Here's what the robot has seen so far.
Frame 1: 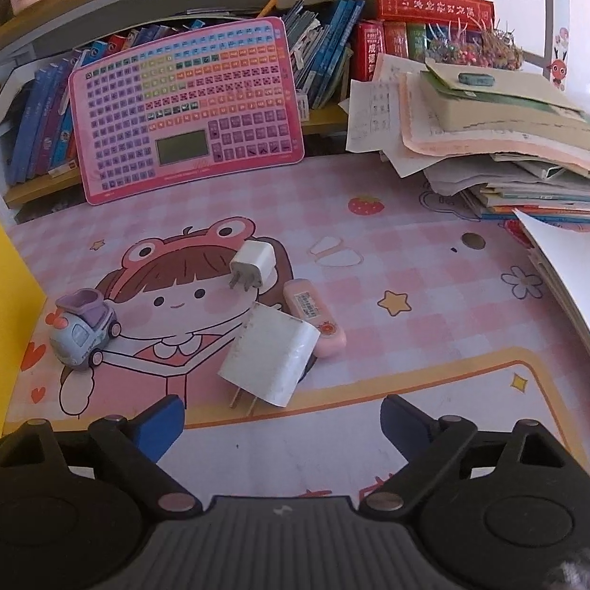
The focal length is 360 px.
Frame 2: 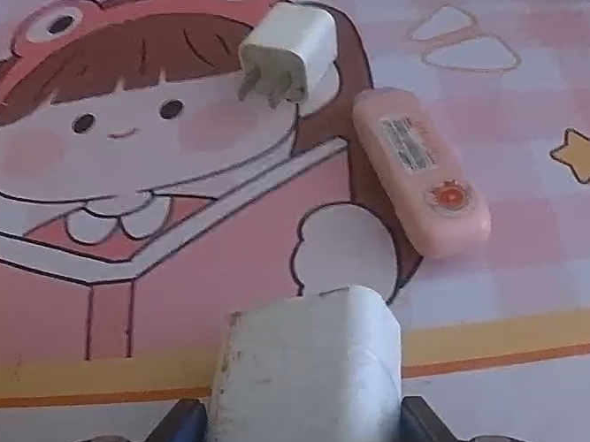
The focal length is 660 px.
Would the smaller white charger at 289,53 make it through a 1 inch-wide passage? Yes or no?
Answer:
no
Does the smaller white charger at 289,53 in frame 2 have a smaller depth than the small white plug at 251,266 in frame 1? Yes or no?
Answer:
yes
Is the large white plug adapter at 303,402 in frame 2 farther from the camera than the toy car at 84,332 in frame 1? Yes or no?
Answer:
no
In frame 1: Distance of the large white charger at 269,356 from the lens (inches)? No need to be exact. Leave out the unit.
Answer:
8
